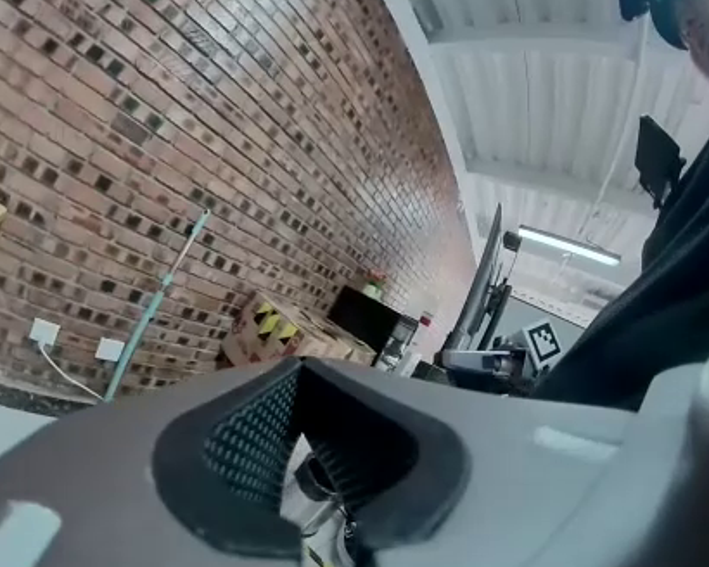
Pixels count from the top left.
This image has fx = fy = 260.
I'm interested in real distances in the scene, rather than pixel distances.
Tell me the distance between pixel [379, 334] and pixel [234, 85]. Answer: 136.5cm
How far does the camera sit from pixel [68, 272]? Answer: 50.7cm
Where along the depth axis is pixel [234, 85], counting from the camera? Answer: 65.4cm
